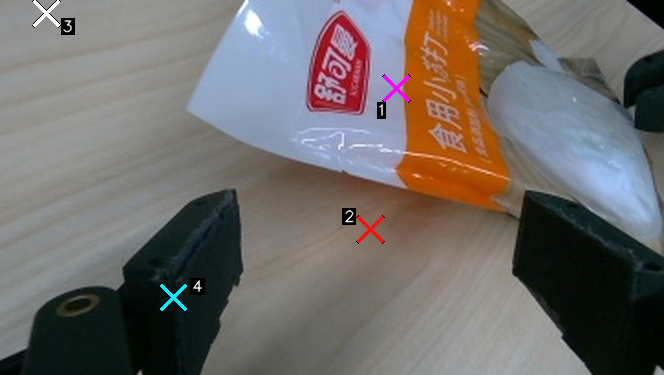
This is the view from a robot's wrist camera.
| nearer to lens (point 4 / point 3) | point 4 |
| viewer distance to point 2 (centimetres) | 14.3 |
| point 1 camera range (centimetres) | 13.6 |
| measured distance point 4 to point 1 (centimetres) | 10.0 |
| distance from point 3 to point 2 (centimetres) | 14.5 |
